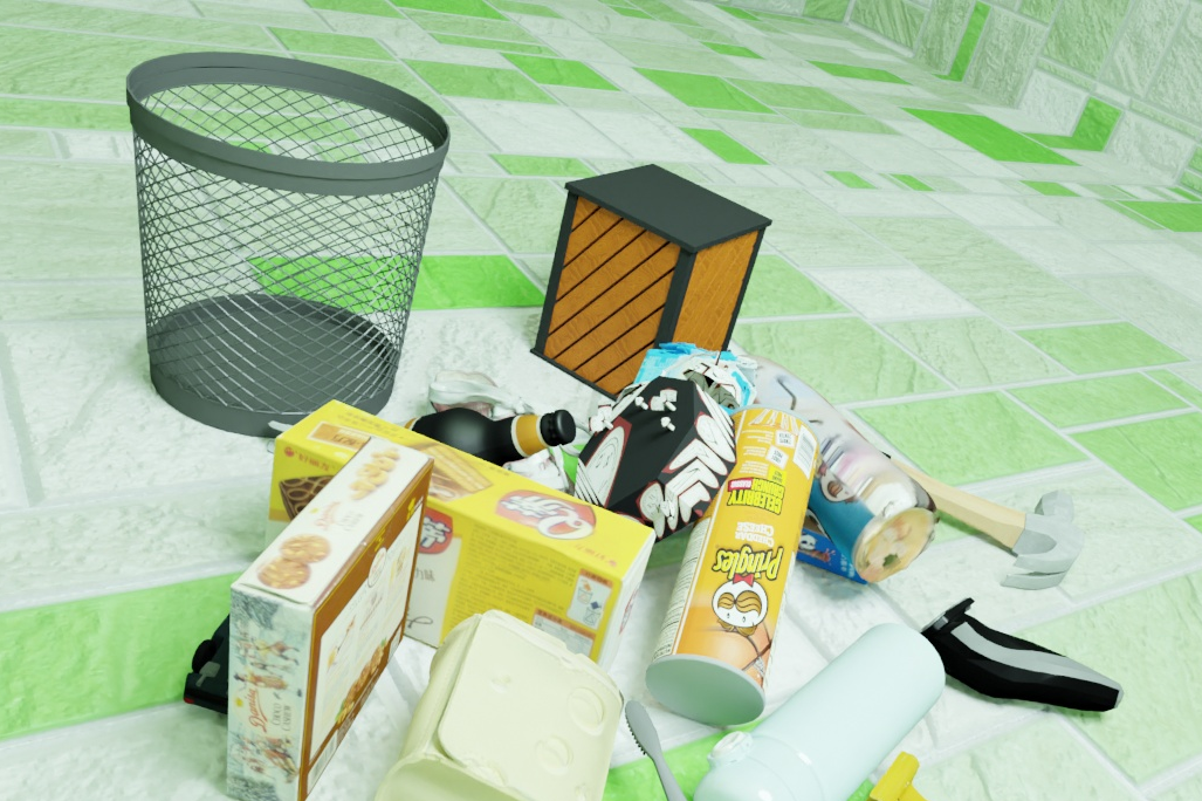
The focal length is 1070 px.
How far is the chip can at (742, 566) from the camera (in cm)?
72.1
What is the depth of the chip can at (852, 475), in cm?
85.3
